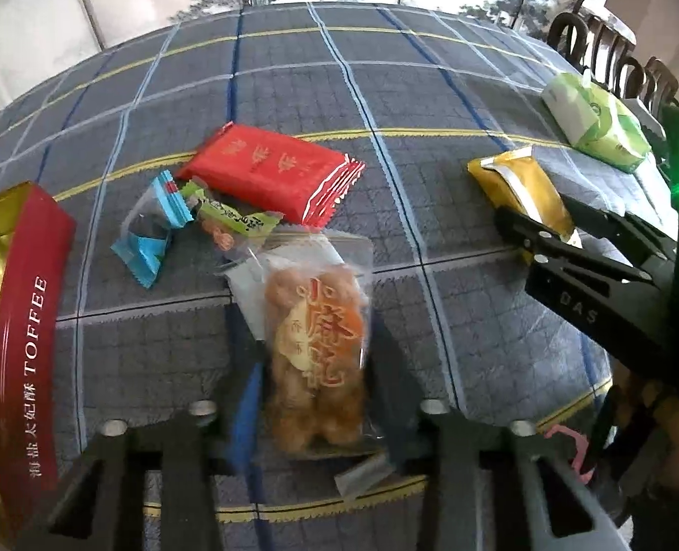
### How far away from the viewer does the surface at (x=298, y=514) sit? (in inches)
4.3

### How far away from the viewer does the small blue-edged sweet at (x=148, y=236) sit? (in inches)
5.5

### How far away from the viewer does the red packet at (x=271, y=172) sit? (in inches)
6.4

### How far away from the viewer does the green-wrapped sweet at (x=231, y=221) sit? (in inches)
5.7

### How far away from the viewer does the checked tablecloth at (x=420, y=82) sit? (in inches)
9.6

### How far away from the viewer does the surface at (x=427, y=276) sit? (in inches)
6.4

